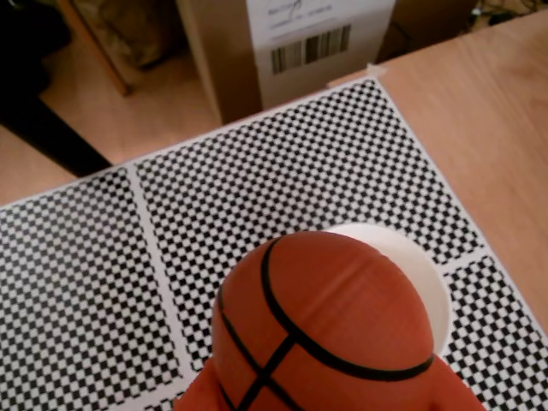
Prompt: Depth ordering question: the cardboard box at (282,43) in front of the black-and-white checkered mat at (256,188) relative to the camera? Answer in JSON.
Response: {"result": false}

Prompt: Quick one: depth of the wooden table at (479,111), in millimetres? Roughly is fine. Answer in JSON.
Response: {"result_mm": 307}

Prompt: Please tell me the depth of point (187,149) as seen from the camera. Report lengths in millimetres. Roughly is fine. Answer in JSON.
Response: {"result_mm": 303}

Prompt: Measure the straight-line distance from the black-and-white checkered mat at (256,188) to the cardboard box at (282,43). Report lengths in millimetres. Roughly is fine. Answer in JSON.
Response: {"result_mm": 242}

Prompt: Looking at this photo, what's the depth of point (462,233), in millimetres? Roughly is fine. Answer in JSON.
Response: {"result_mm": 267}

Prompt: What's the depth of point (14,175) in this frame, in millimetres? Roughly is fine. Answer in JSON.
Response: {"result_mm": 845}

